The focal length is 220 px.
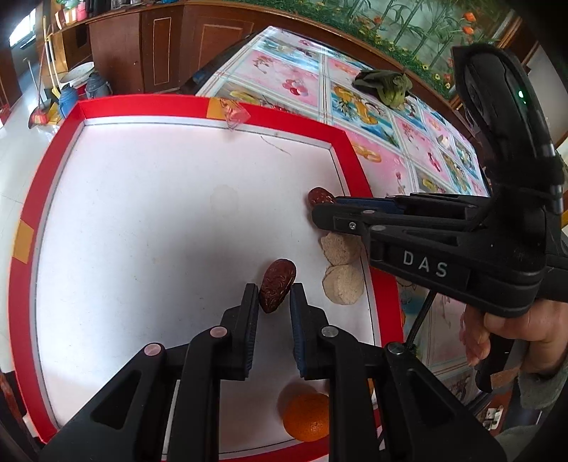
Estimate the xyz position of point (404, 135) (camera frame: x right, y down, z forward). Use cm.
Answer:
(23.6, -17.5, 31.3)

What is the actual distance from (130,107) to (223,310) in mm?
179

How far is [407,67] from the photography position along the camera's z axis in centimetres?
85.7

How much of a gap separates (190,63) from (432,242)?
4.973ft

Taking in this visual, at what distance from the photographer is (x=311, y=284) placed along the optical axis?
0.147 metres

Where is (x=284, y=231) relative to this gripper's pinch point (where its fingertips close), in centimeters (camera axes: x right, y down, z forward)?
(0.8, -3.6, 2.6)

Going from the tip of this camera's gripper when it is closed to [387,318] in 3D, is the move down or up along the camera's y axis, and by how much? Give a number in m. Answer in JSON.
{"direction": "down", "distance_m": 0.031}

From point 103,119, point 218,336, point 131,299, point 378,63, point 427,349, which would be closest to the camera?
point 218,336

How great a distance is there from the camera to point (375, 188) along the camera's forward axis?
22.3 cm

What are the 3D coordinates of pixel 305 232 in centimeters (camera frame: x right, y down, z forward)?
(2.4, -0.1, 16.3)

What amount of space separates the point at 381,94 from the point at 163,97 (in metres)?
0.399

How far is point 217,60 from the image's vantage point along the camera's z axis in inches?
9.60

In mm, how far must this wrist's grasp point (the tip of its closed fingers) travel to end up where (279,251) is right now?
30

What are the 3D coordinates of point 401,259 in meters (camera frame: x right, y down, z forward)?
(0.052, 0.011, 0.076)

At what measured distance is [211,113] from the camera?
16.1 centimetres

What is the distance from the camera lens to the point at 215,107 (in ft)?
0.515

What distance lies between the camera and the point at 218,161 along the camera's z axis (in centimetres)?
16.1

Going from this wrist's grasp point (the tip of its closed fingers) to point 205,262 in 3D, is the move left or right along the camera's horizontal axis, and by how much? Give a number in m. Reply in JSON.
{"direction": "left", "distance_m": 0.042}

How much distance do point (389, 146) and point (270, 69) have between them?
0.216 metres

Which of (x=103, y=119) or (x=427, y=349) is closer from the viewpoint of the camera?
(x=103, y=119)

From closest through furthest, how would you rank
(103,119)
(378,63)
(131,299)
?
(131,299)
(103,119)
(378,63)

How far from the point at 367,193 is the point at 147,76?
1483 millimetres

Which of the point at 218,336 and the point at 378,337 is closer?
the point at 218,336

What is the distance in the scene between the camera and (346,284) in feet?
0.459

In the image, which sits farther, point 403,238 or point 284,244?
point 284,244

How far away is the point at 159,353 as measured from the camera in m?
0.062

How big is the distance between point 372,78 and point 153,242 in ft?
1.380
